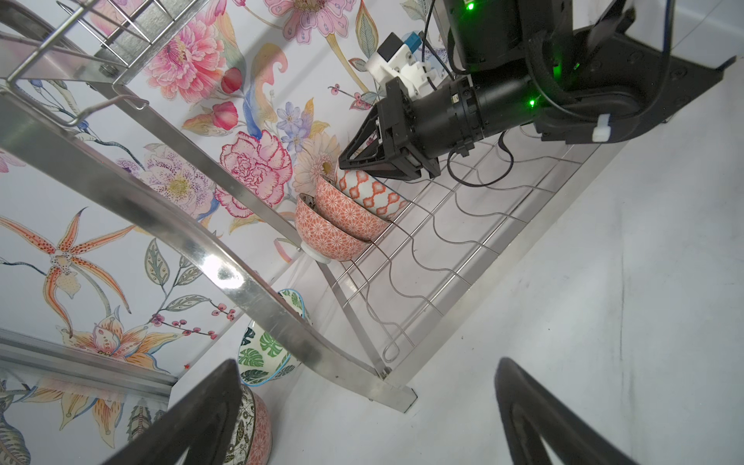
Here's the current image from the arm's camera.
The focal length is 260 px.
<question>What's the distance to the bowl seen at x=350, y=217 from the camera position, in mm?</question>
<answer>around 314 millimetres</answer>
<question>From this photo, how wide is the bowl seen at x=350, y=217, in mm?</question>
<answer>around 38 millimetres</answer>
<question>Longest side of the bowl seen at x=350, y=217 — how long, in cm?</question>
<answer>around 9.5 centimetres</answer>
